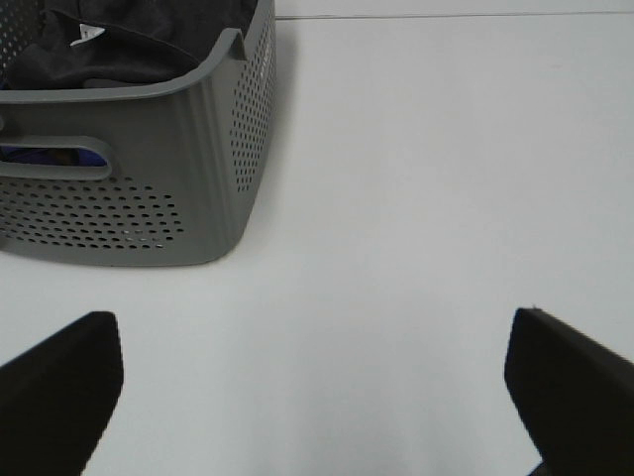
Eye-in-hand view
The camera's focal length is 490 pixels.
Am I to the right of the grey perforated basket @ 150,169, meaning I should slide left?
Yes

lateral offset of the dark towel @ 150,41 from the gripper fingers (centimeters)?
14.2 centimeters left

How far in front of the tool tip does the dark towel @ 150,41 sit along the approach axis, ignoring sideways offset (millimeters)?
368 millimeters

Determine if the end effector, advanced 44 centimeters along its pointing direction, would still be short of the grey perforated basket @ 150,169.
No

